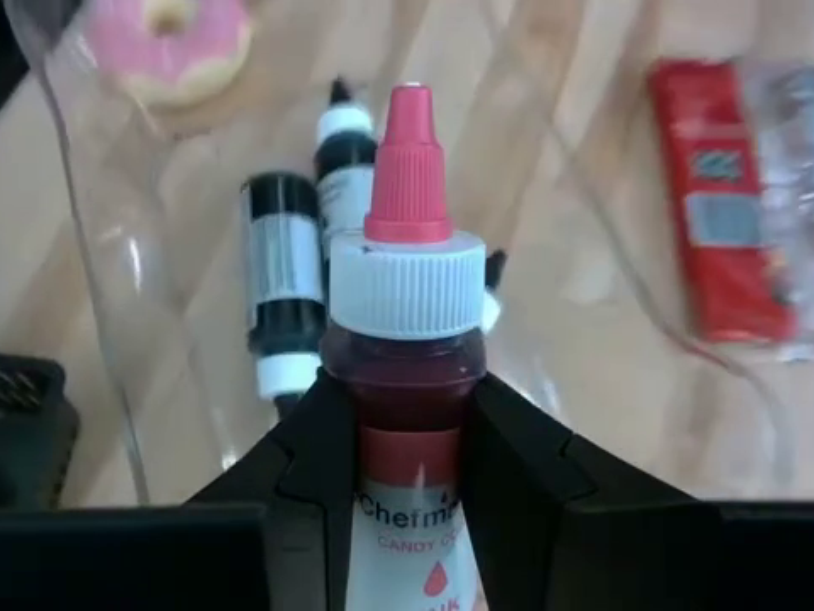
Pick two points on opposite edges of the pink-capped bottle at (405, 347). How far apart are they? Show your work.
True span ≈ 2.8 cm
Edge pixels: (321, 346), (484, 349)
Span in pixels = sqrt((484 - 321)^2 + (349 - 346)^2) = 163 px
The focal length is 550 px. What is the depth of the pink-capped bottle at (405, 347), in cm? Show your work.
Depth = focal length * true span / span in pixels = 550 * 2.8 / 163 = 9.4 cm
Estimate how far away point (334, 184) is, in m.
0.250
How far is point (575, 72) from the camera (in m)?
0.310
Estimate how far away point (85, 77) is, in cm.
30.1
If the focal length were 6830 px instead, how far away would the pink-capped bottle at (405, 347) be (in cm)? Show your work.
Depth = focal length * true span / span in pixels = 6830 * 2.8 / 163 = 117.3 cm
